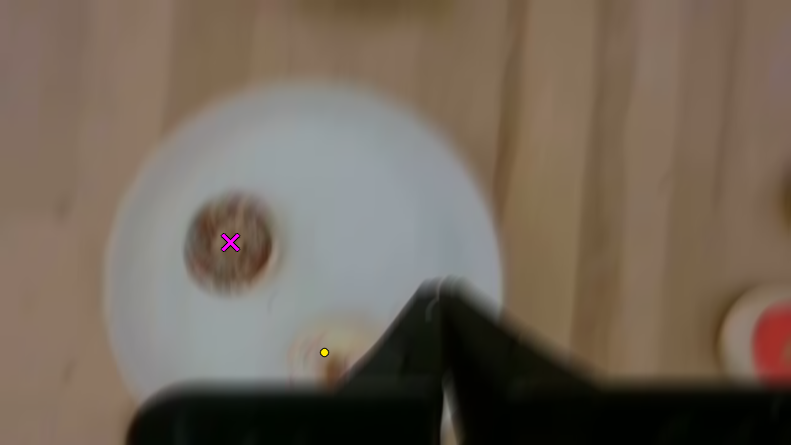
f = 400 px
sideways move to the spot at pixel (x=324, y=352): Left by 49 millimetres
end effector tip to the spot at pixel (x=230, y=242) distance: 131 millimetres
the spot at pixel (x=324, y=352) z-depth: 207 millimetres
